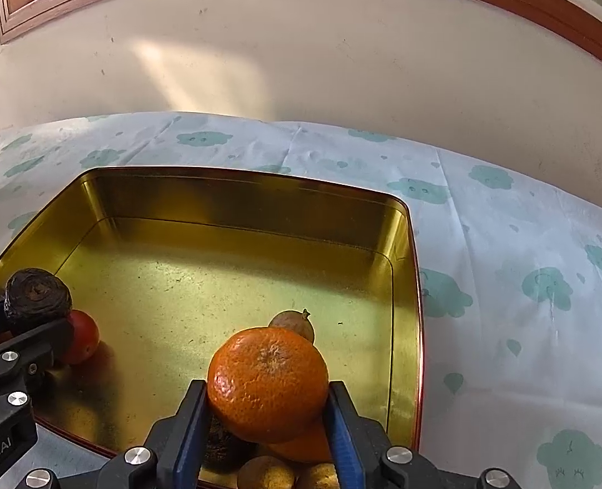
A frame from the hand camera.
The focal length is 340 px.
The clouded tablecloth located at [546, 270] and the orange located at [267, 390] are 0.274 metres apart.
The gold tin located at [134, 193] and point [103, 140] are 0.222 metres apart.
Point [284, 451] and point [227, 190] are 0.173 metres apart.
